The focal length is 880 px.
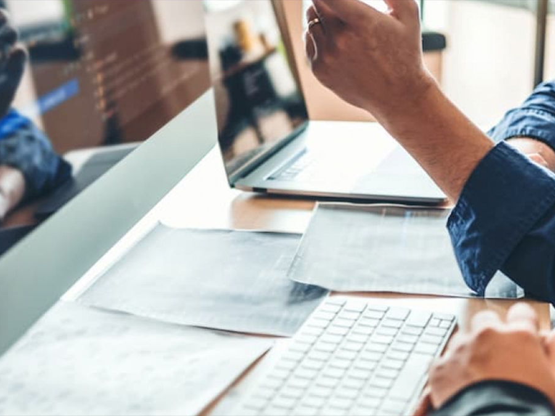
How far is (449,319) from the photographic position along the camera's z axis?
829 mm

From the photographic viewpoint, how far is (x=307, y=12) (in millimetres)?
998

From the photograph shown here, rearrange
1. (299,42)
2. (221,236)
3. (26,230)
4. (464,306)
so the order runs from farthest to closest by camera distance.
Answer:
(299,42), (221,236), (464,306), (26,230)

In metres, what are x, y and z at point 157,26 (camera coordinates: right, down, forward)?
(-0.13, -0.19, 0.92)

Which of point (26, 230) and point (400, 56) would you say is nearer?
point (26, 230)

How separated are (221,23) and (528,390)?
0.75m

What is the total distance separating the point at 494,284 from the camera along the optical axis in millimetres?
932

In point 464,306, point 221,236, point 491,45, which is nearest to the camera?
point 464,306

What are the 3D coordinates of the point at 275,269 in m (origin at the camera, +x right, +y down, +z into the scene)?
(0.00, 0.07, 0.97)

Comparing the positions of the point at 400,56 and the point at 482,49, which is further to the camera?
the point at 482,49

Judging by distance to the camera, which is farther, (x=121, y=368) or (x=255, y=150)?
(x=255, y=150)

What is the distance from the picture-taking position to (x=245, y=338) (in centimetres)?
82

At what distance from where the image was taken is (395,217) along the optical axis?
1.10 m

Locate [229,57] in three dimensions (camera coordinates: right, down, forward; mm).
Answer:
(-68, -213, 1243)

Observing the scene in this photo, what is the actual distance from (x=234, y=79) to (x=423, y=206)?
0.32 meters

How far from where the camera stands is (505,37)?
332cm

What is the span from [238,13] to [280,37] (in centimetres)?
14

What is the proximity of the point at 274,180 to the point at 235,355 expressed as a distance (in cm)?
48

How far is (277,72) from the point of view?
4.53 ft

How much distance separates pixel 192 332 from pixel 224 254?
192 mm

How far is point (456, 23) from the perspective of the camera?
3.44 metres

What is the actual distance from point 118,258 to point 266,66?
1.55 feet

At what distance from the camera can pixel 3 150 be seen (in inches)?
25.5
